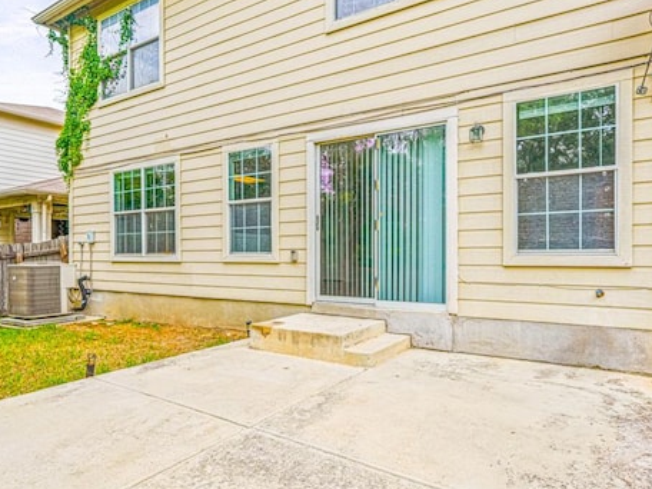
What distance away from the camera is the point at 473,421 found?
2.52 metres

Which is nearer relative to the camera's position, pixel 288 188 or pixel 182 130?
pixel 288 188

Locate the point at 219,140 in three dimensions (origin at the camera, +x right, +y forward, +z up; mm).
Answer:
(-1547, 6516, 1541)

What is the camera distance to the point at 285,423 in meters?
2.68

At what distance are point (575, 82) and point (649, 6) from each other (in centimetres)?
78

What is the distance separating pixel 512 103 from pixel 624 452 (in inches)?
123

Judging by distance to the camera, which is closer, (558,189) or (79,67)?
(558,189)

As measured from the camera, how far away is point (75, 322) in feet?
25.5

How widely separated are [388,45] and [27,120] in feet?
45.8

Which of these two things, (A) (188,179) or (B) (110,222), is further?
(B) (110,222)

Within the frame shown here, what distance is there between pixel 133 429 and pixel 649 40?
192 inches

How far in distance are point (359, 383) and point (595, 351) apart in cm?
213

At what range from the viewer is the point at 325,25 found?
5341 mm

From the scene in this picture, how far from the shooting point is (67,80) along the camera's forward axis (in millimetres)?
8964

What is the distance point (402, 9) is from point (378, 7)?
33cm

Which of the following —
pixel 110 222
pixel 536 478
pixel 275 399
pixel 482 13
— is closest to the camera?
pixel 536 478

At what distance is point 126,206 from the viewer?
7.94m

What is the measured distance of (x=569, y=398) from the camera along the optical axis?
9.21ft

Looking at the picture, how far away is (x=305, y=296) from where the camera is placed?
5.47 meters

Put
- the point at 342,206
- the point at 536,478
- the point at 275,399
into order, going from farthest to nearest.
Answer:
the point at 342,206
the point at 275,399
the point at 536,478

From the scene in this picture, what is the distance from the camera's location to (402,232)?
4647 mm

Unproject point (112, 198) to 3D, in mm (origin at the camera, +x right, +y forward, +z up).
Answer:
(-3823, 8174, 833)

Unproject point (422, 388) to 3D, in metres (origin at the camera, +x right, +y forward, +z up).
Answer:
(0.77, 3.18, -1.13)
